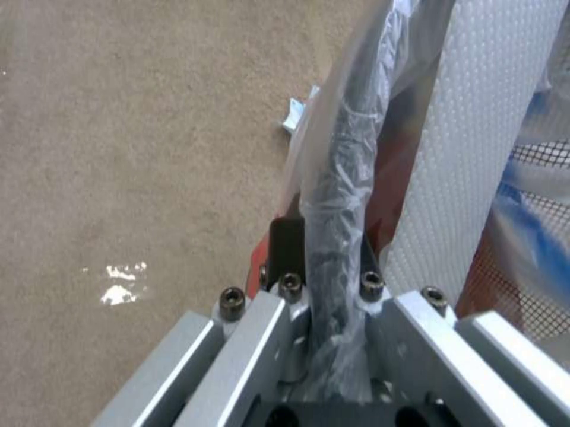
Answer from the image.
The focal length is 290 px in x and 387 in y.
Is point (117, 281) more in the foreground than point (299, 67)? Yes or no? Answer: yes
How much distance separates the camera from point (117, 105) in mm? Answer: 492
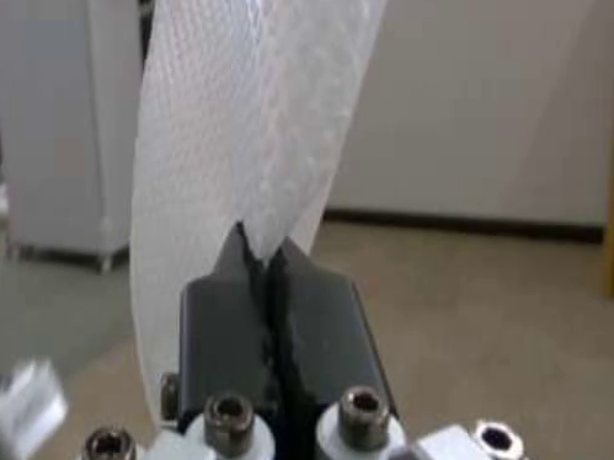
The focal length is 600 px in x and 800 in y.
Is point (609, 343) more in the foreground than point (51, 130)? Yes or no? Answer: yes
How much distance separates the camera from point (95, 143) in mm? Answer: 2079
